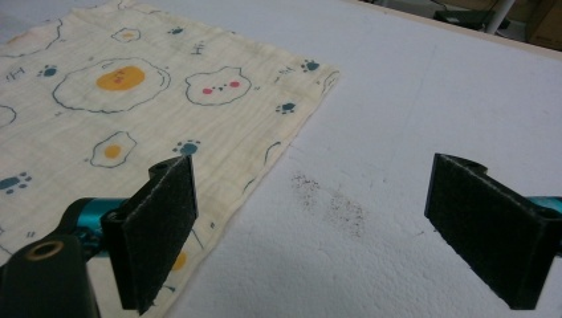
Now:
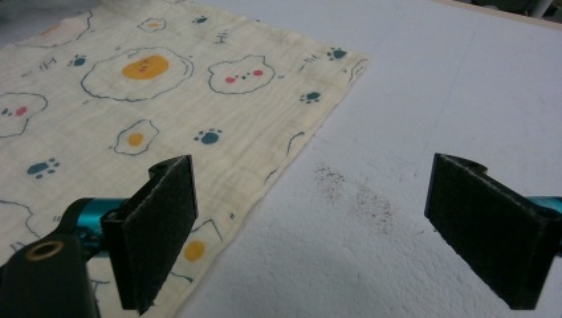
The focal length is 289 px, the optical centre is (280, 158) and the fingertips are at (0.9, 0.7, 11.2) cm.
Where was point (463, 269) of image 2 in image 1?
[428, 266]
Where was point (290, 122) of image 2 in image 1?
[267, 132]
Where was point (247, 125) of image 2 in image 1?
[225, 135]
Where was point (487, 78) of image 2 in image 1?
[447, 90]
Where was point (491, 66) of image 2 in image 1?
[451, 79]
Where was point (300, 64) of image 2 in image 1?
[275, 76]
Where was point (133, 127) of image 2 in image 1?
[109, 139]
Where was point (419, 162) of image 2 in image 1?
[388, 168]
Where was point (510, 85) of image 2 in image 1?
[468, 96]
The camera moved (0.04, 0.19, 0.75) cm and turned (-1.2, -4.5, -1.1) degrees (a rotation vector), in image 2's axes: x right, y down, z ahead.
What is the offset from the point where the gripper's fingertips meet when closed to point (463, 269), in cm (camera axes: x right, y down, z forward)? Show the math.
In image 1: (428, 266)
Lens distortion: small
Without the rotation = (428, 266) rotated by (1.2, 4.5, 1.1) degrees = (454, 267)
Shift in x = 454 − 463 = -9 px, too small to triangulate
Depth ≈ 13.4 cm
Right of the camera = (x − centre x) × depth ÷ focal length = (463 − 280) × 13.4 ÷ 289 = 8.5 cm
Down from the camera = (y − centre y) × depth ÷ focal length = (269 − 158) × 13.4 ÷ 289 = 5.1 cm
From the fingertips = (right, down, depth) − fingertips = (8.5, 5.1, 13.4) − (0.9, 0.7, 11.2) = (7.6, 4.4, 2.2) cm
Between the fingers? no
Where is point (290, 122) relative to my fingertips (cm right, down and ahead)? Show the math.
In image 1: (267, 132)
Lens distortion: small
Without the rotation = (267, 132) rotated by (1.2, 4.5, 1.1) degrees = (290, 126)
Shift in y = 126 − 122 = 4 px, too small to triangulate
Depth ≈ 19.9 cm
Right of the camera = (x − centre x) × depth ÷ focal length = (290 − 280) × 19.9 ÷ 289 = 0.7 cm
Down from the camera = (y − centre y) × depth ÷ focal length = (122 − 158) × 19.9 ÷ 289 = -2.5 cm
From the fingertips = (right, down, depth) − fingertips = (0.7, -2.5, 19.9) − (0.9, 0.7, 11.2) = (-0.2, -3.2, 8.7) cm
Between the fingers? no
